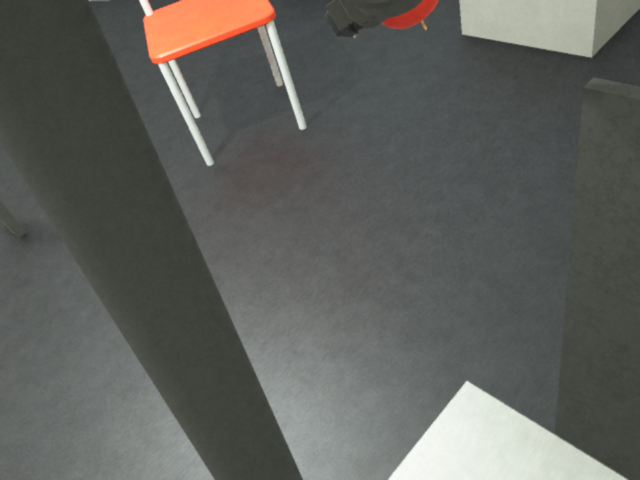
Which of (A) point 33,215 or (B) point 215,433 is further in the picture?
(A) point 33,215

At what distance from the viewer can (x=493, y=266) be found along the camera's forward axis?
1528 millimetres

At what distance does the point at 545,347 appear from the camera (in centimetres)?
132.9

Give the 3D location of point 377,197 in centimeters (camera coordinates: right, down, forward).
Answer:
(18.3, -13.5, 183.0)

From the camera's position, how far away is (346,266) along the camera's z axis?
5.436ft

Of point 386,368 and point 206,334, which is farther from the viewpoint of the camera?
point 386,368

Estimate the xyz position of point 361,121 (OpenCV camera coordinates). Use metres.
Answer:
(0.154, -0.441, 2.144)

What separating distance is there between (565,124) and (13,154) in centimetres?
192.0

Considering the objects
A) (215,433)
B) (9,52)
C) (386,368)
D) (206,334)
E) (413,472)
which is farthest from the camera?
(386,368)

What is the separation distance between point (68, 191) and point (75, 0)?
2.30 inches

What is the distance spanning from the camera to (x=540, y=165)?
68.85 inches

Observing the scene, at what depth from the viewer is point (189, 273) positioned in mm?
228

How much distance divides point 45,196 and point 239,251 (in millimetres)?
1630

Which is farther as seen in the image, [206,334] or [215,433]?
[215,433]

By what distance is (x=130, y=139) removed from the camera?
0.633ft

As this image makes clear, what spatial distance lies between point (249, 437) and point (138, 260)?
0.407 feet

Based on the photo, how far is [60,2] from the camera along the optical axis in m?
0.163

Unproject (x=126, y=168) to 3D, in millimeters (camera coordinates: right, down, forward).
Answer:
(-65, -24, 193)

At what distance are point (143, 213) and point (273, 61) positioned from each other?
2319 millimetres

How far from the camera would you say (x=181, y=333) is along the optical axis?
23.5 cm

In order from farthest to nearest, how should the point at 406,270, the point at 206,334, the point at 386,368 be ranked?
1. the point at 406,270
2. the point at 386,368
3. the point at 206,334

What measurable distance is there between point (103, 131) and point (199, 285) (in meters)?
0.077

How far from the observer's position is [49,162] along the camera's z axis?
0.181 m
